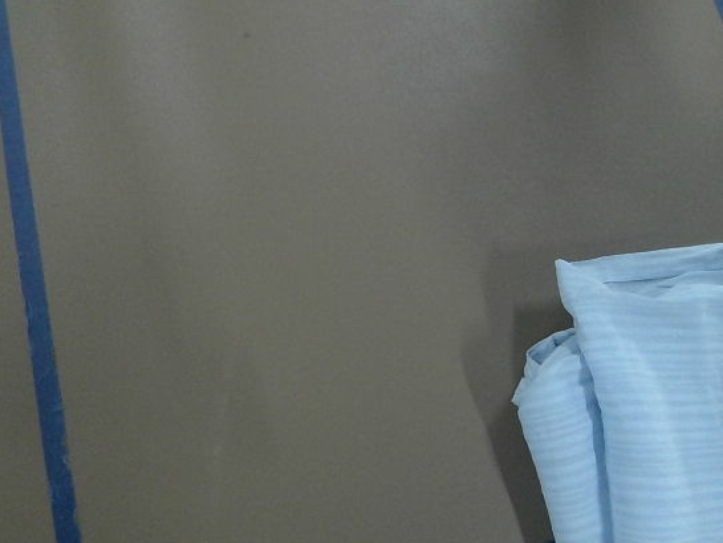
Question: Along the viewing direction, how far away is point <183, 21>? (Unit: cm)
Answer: 32.9 cm.

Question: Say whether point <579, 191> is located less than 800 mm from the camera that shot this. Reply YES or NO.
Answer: YES

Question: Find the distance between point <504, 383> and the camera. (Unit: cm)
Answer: 28.9 cm or so.

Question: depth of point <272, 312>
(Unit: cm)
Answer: 29.0 cm, roughly.

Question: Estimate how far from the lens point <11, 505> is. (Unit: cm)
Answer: Estimated at 26.0 cm.

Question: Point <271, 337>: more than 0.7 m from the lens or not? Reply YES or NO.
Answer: NO

